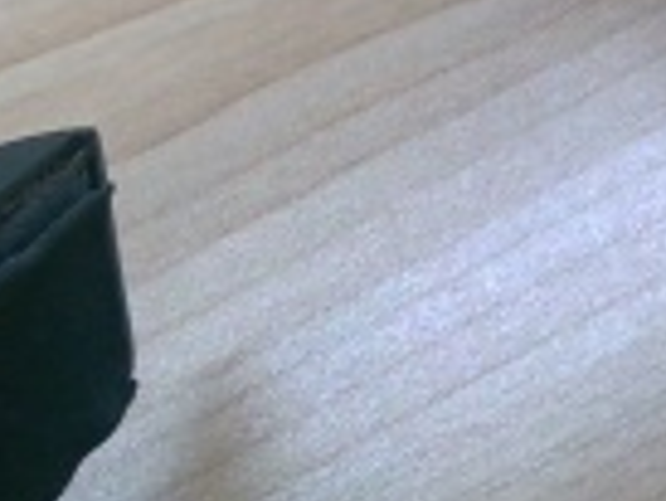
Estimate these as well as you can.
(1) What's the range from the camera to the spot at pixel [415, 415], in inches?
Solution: 4.6 inches
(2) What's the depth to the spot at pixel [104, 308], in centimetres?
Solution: 9.0 centimetres
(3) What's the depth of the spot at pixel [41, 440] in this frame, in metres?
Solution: 0.083 metres
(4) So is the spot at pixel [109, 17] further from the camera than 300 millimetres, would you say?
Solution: nope
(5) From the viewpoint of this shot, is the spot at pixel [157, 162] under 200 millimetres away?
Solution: yep
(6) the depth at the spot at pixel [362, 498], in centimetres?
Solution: 11.4 centimetres
